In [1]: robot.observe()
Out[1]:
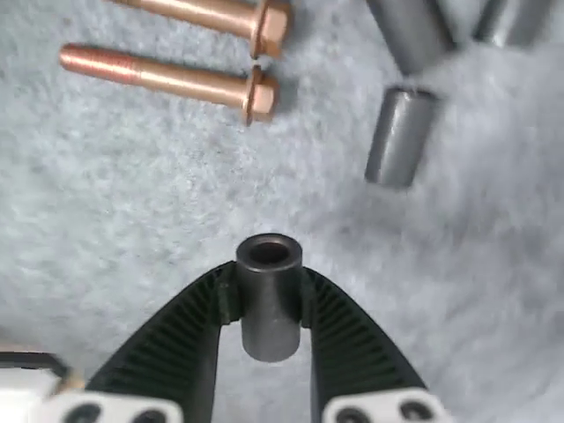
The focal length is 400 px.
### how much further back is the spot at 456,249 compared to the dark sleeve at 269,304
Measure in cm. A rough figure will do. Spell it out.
Six centimetres.

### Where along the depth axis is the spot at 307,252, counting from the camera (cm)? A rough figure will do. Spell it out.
Eighteen centimetres.

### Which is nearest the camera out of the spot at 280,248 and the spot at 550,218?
The spot at 280,248.

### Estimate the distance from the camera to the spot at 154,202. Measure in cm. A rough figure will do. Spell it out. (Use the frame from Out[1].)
Seventeen centimetres.

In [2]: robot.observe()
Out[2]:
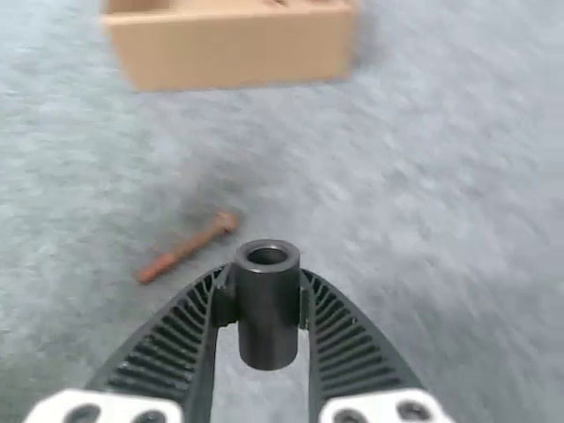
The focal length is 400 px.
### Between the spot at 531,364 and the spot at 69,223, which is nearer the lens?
The spot at 531,364.

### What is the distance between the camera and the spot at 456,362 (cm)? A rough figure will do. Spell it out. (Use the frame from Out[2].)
Twenty-three centimetres.

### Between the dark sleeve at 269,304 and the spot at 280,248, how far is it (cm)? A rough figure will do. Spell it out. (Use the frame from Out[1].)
Two centimetres.

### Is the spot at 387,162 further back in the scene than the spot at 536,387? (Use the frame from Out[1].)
No.

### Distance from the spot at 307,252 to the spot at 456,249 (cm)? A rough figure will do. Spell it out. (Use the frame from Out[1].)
Six centimetres.

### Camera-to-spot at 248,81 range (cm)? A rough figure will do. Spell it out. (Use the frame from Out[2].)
Thirty-four centimetres.

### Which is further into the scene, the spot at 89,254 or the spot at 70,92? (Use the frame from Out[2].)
The spot at 70,92.

